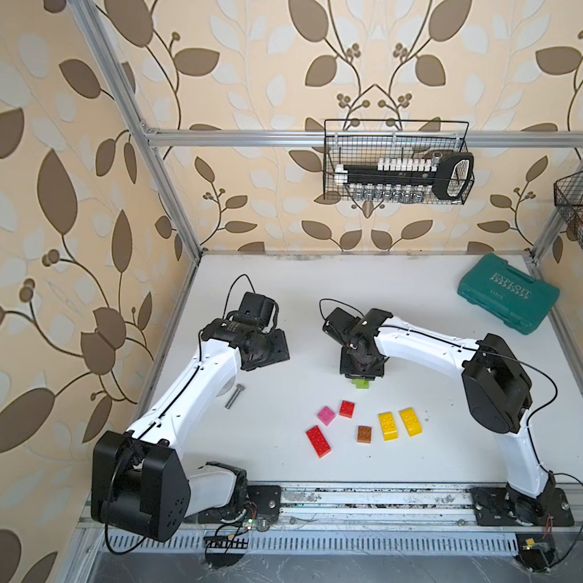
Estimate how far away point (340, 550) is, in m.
0.711
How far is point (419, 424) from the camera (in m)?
0.870
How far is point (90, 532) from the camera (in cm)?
72.9
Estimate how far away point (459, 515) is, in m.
0.747
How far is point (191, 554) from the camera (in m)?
0.707
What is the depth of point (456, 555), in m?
0.705
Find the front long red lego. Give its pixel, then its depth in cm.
(317, 439), 82.9 cm
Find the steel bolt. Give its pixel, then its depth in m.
(238, 387), 0.915 m
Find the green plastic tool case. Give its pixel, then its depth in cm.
(511, 296), 105.1 cm
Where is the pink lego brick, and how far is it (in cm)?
(326, 416), 86.5 cm
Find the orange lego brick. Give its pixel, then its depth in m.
(364, 433), 0.835 m
